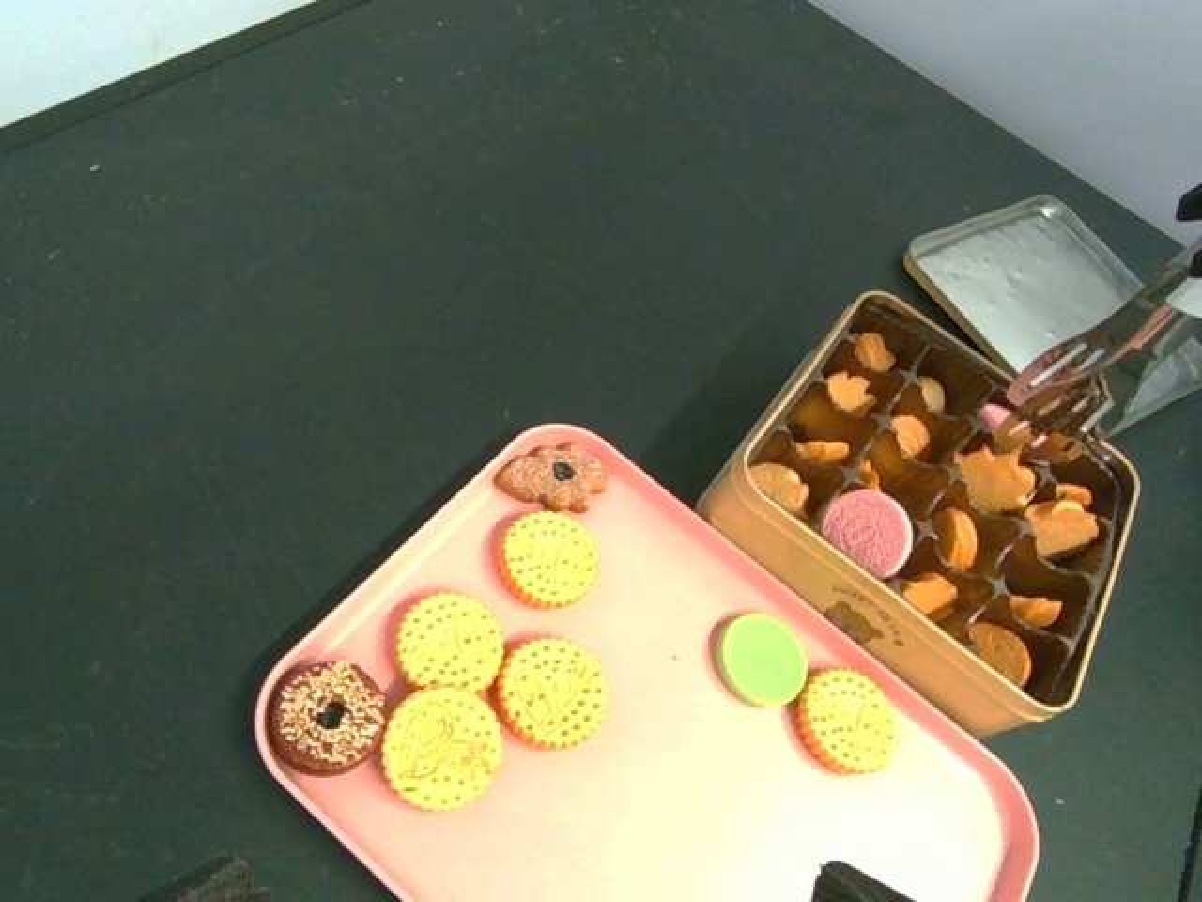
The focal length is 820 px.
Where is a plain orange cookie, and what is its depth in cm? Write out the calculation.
Pixel: (551, 677)
Edges: (496, 693), (607, 693)
Span in the image = 607 - 496 = 111 px
Physical span ~ 4.8 cm
Distance = focal length * physical span / span in the image = 820 * 4.8 / 111 = 35.5 cm
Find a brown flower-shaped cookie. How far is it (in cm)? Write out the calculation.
Pixel: (556, 478)
Edges: (511, 460), (602, 490)
Span in the image = sqrt((602 - 511)**2 + (490 - 460)**2) = 96 px
Physical span ~ 4.7 cm
Distance = focal length * physical span / span in the image = 820 * 4.7 / 96 = 40.1 cm
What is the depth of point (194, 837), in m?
0.301
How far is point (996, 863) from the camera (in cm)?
36.7
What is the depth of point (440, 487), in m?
0.400
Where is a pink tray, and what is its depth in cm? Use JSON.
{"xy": [688, 808], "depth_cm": 34.6}
